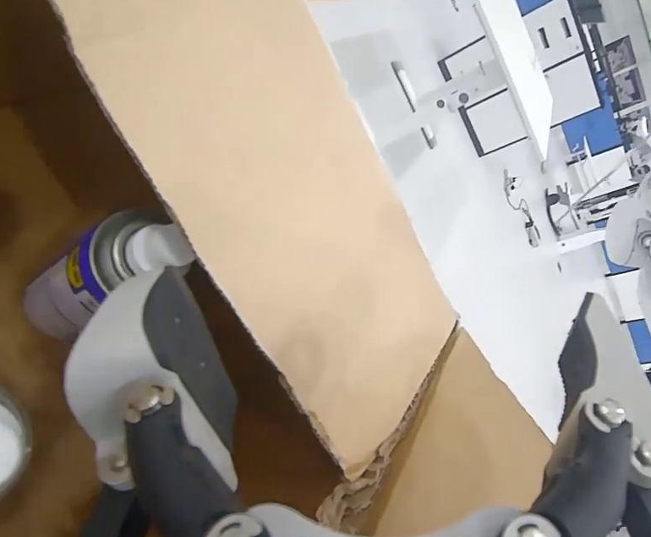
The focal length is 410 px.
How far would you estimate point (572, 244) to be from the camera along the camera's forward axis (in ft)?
13.291

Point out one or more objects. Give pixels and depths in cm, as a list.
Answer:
- spray can (81, 279): 17.3 cm

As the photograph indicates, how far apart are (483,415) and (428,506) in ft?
0.202

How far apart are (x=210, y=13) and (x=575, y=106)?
2935 mm

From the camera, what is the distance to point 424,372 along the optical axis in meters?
0.203

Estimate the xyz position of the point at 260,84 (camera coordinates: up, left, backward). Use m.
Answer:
(0.075, 0.026, -0.170)

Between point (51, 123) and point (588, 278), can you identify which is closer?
point (51, 123)

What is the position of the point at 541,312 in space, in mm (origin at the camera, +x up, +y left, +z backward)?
(-356, -1741, -3049)

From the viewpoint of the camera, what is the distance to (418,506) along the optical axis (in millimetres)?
154

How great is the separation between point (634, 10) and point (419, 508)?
23.528 feet

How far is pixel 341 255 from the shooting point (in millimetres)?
184

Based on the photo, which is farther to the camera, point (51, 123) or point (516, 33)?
point (516, 33)

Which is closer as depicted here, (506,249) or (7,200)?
(7,200)

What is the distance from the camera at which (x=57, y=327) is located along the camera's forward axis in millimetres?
213

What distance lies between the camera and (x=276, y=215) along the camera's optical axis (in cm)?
16.4

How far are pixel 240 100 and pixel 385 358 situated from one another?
4.98 inches

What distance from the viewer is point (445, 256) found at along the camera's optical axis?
6.663ft

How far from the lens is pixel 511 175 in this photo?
10.810 feet
